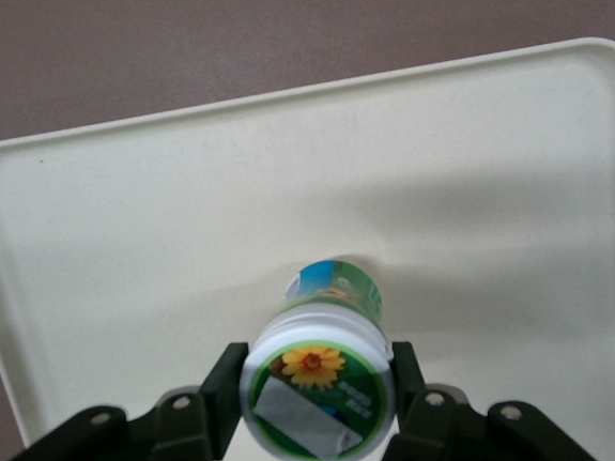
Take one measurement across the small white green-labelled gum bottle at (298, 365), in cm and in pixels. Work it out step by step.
Physical size ≈ 4.9 cm
Opposite edges: (243, 370), (390, 359)
Size in the image = √((390 - 243)² + (370 - 359)²) = 147 px
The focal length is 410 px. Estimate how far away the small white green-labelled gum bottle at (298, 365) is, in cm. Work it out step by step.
Depth = focal length × physical size / size in the image = 410 × 4.9 / 147 = 13.7 cm
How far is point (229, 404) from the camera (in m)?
0.124
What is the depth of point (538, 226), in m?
0.230
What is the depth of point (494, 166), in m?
0.225
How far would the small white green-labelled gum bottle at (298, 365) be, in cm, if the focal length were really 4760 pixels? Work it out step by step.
Depth = focal length × physical size / size in the image = 4760 × 4.9 / 147 = 158.7 cm
